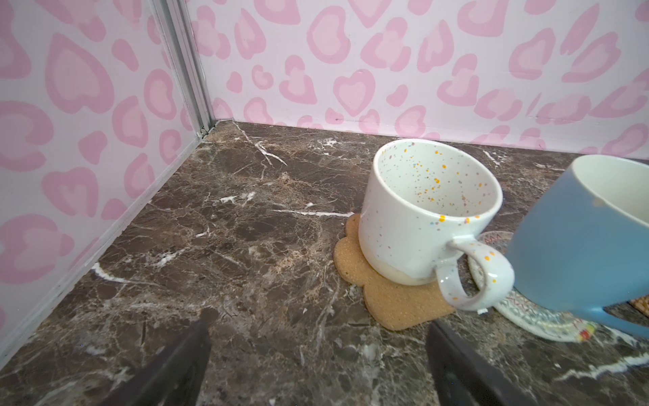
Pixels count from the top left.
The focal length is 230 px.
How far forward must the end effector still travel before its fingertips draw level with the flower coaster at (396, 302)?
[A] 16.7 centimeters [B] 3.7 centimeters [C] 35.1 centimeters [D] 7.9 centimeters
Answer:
[D]
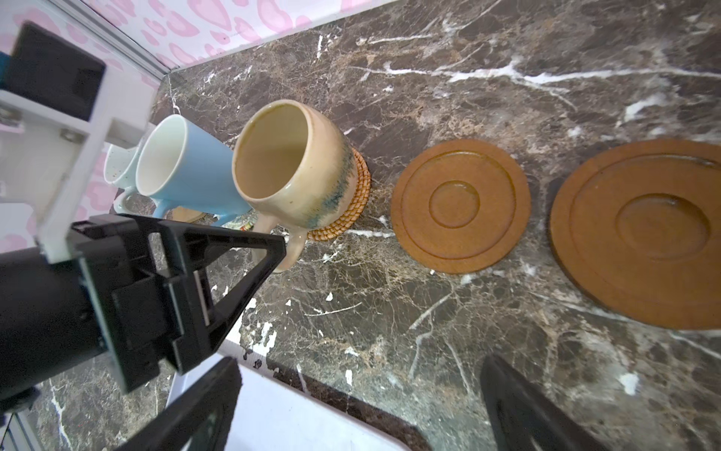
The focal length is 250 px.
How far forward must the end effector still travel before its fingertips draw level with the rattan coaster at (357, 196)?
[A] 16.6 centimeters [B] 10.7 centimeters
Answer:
[A]
